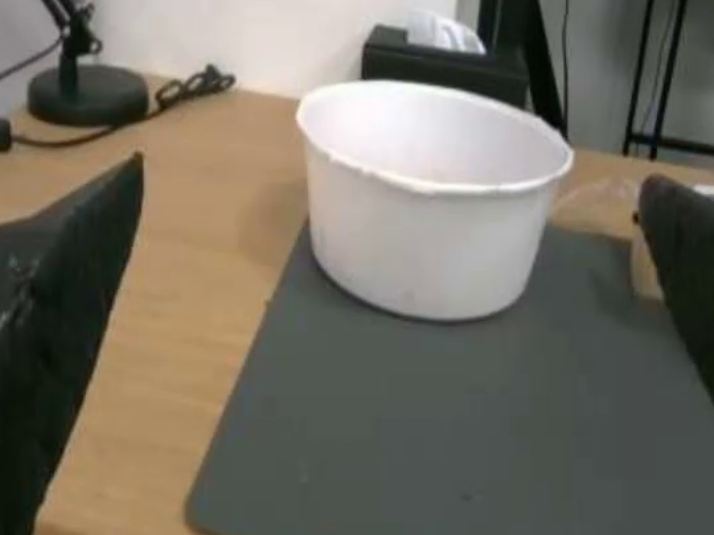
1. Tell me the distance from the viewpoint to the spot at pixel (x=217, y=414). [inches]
15.9 inches.
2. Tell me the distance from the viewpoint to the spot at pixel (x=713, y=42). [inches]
106.7 inches.
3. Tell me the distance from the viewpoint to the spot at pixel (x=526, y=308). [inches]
20.6 inches.
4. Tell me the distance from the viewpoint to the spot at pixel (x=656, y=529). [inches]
14.3 inches.
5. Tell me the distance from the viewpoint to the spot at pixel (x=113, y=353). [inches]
17.1 inches.
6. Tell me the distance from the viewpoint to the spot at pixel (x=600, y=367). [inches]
18.5 inches.
